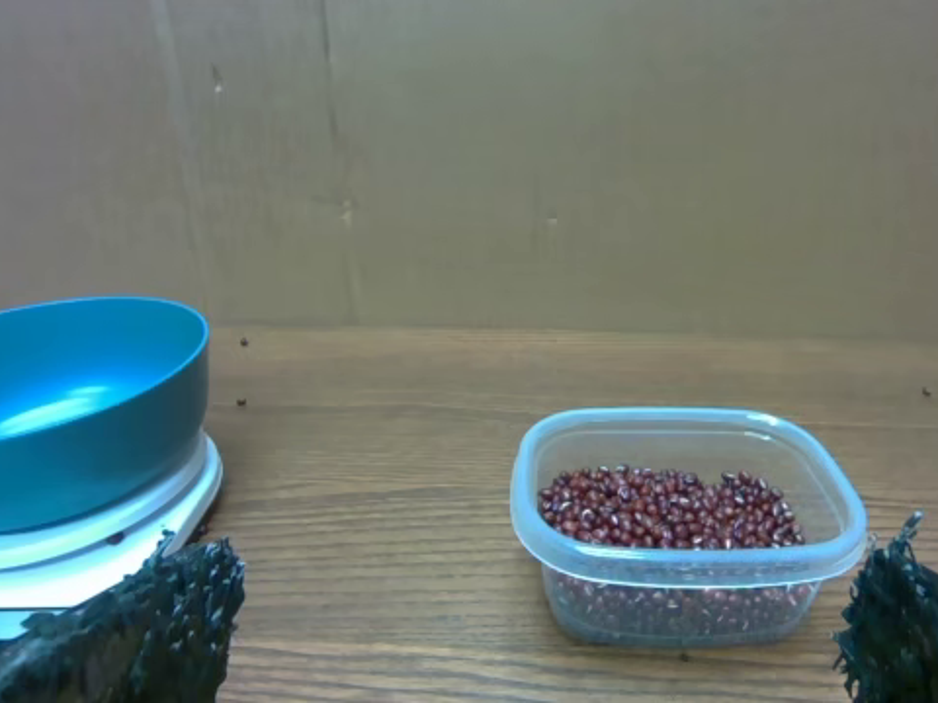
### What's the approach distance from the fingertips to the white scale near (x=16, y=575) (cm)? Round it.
15

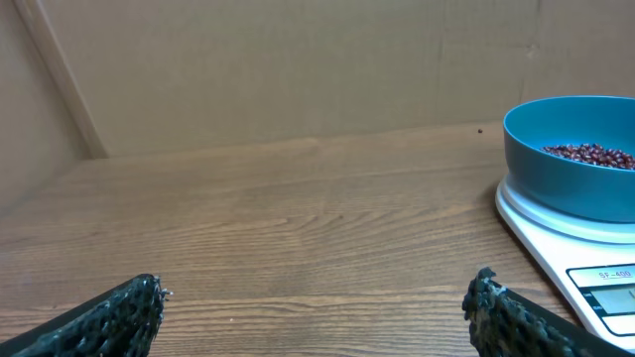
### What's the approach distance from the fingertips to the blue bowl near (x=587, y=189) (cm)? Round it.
15

